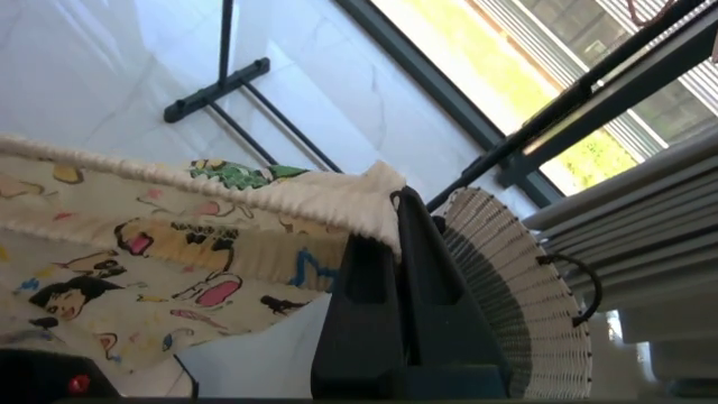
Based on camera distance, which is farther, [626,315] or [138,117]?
[626,315]

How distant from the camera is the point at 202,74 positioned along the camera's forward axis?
1045mm

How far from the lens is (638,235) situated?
1.146 m

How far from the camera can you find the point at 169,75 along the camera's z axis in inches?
39.68

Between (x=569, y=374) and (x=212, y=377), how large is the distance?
0.765m

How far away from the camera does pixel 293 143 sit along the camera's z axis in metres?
1.071

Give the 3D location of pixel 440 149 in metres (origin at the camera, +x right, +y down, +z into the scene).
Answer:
(0.287, -0.183, 1.247)

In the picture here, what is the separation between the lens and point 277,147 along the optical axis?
1.049 metres

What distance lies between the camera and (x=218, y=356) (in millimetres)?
846

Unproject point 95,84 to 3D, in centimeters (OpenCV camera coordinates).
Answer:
(-66.8, -30.4, 91.6)

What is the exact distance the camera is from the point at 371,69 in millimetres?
1289

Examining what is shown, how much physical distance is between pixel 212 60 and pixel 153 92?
0.668 feet

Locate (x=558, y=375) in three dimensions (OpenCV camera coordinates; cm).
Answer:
(41.5, 35.5, 73.9)

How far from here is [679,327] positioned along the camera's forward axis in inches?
47.87

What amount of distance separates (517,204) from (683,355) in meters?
0.754

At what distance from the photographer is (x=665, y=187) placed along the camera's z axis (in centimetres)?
106.0

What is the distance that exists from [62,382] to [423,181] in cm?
97.6

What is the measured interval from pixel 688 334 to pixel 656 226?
0.425m

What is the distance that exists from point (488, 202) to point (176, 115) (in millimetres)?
826

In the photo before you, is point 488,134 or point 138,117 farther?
point 488,134

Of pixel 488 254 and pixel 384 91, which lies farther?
pixel 384 91
